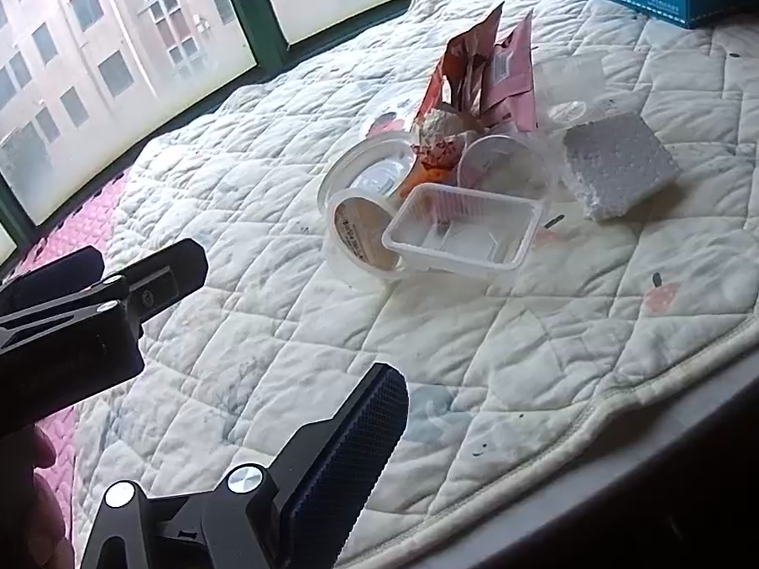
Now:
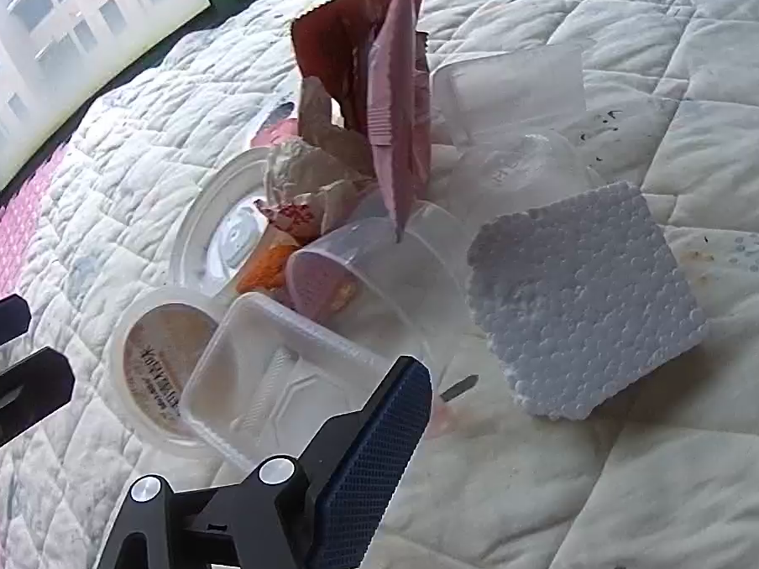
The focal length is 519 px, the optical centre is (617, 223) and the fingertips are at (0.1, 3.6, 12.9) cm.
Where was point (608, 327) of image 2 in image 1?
[633, 168]
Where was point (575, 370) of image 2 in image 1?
[621, 186]
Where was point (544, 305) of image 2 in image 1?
[602, 160]
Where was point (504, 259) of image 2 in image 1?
[581, 142]
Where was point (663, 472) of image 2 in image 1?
[670, 234]
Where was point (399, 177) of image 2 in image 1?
[525, 110]
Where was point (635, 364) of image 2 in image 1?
[649, 183]
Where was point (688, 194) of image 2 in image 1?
[660, 130]
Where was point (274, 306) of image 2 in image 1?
[444, 186]
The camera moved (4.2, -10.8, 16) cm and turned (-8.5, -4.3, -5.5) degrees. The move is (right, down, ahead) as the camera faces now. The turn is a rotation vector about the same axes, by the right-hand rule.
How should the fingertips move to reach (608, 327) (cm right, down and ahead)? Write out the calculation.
In image 1: (633, 168)
Lens distortion: small
Corrected for the turn = (633, 168) rotated by (8.5, 4.3, 5.5) degrees = (682, 92)
Parallax in y = 92 - 327 = -235 px
Pixels from centre = 92 - 223 = -131 px
Depth = (focal length * move down - pixels from centre * move ahead) / parallax = (519 * (-10.8) - (-131) * 16) / (-235) = (-5605.2 - (-2096)) / (-235) = -3509.2 / (-235) = 14.9 cm
Right of the camera = (x - centre x) * depth / focal length = (608 - 617) * 14.9 / 519 = -0.3 cm
Down from the camera = (y - centre y) * depth / focal length = (327 - 223) * 14.9 / 519 = 3.0 cm
Offset = (right, down, depth) - fingertips = (-0.3, 3.0, 14.9) - (0.1, 3.6, 12.9) = (-0.4, -0.6, 2.0) cm
Would closing now pinch that exact spot? no
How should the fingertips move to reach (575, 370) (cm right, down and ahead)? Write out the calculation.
In image 1: (621, 186)
Lens distortion: small
Corrected for the turn = (621, 186) rotated by (8.5, 4.3, 5.5) degrees = (668, 109)
Parallax in y = 109 - 370 = -261 px
Pixels from centre = 109 - 223 = -114 px
Depth = (focal length * move down - pixels from centre * move ahead) / parallax = (519 * (-10.8) - (-114) * 16) / (-261) = (-5605.2 - (-1824)) / (-261) = -3781.2 / (-261) = 14.5 cm
Right of the camera = (x - centre x) * depth / focal length = (575 - 617) * 14.5 / 519 = -1.2 cm
Down from the camera = (y - centre y) * depth / focal length = (370 - 223) * 14.5 / 519 = 4.1 cm
Offset = (right, down, depth) - fingertips = (-1.2, 4.1, 14.5) - (0.1, 3.6, 12.9) = (-1.3, 0.5, 1.6) cm
Would closing now pinch that exact spot? maybe
